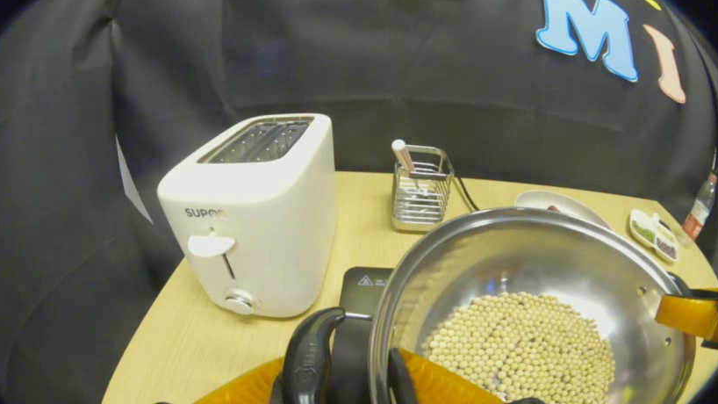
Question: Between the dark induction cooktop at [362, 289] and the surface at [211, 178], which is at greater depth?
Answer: That's the dark induction cooktop at [362, 289].

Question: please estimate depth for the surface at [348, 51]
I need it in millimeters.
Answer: It's roughly 445 millimeters from the lens.

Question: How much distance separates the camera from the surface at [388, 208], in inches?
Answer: 18.3 inches, roughly.

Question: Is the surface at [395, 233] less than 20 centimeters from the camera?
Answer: no

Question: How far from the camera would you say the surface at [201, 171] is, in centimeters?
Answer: 19.6 centimeters from the camera.

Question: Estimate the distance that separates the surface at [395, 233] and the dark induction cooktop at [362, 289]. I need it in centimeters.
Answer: Close to 17.4 centimeters.

